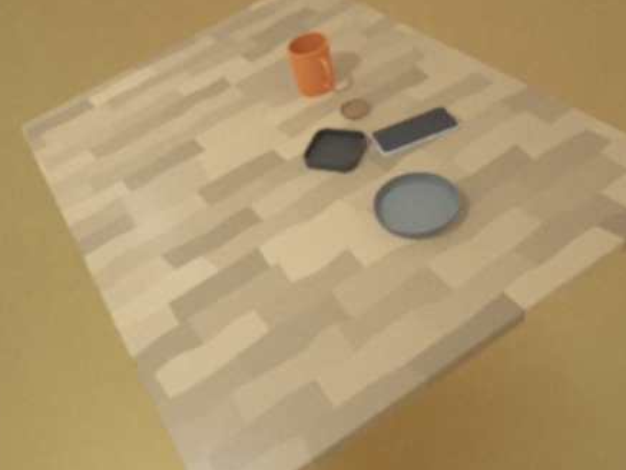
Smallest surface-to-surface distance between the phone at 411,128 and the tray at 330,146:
1 cm
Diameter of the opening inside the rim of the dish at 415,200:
14 cm
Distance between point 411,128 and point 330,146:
16 cm
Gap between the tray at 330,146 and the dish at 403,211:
9 cm
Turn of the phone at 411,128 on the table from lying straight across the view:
19 deg
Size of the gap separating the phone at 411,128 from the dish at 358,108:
6 cm
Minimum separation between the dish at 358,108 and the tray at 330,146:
5 cm
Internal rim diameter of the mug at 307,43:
8 cm
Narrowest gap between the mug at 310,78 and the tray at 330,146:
12 cm
